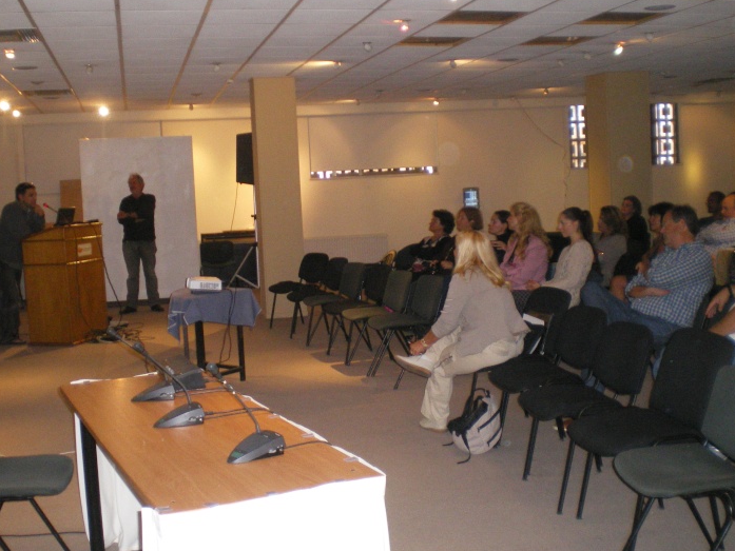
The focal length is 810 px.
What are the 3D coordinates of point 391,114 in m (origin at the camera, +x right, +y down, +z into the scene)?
(0.43, -2.84, 14.31)

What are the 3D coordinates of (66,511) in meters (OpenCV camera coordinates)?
(-1.60, 1.25, 4.30)

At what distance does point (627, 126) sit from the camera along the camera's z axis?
452 inches

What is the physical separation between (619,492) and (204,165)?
10.8 m

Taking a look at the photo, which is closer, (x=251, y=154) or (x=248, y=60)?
(x=248, y=60)

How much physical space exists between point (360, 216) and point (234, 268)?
2.39m

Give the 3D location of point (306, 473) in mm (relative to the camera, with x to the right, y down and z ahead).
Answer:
(-182, 589, 2418)

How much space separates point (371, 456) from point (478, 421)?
27.0 inches

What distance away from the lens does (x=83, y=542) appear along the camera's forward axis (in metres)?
3.91

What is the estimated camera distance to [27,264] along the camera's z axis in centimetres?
903

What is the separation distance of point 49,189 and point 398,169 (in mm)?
5914

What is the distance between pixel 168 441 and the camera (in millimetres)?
2814

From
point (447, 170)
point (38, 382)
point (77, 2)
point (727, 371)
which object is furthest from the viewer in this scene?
point (447, 170)

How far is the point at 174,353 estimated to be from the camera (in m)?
8.46

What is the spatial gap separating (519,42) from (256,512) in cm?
768

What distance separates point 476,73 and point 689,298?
649cm

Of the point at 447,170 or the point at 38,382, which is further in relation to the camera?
the point at 447,170

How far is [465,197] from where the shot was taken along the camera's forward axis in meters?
14.6

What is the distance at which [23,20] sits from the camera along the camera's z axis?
6656 millimetres

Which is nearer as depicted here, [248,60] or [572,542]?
[572,542]

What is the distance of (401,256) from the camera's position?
1007cm

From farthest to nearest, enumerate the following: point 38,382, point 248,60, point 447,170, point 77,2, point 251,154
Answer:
point 447,170, point 251,154, point 248,60, point 38,382, point 77,2

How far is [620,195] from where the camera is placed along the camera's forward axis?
37.4 feet
